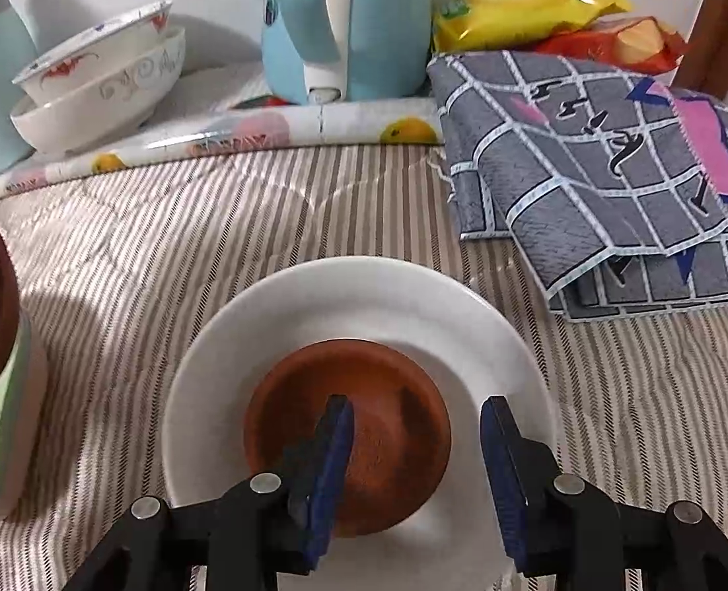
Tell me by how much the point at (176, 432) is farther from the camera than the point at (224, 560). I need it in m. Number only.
0.057
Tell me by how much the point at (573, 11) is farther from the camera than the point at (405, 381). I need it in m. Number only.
0.104
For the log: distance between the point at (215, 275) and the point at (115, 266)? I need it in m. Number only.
0.082
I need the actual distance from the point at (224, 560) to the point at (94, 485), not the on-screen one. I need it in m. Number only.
0.159
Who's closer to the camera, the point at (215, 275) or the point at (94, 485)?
point at (94, 485)
